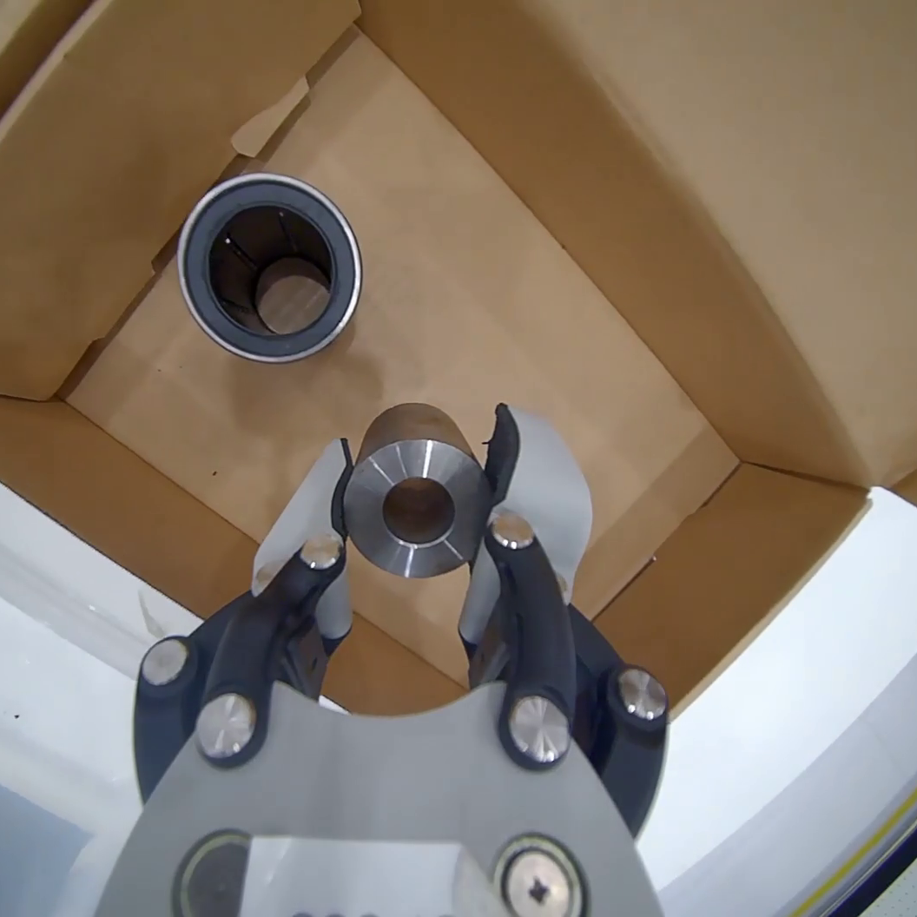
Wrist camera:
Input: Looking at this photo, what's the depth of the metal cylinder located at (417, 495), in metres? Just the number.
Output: 0.108
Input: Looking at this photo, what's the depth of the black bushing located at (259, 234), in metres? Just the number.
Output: 0.134
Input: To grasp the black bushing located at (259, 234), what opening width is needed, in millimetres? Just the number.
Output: 50
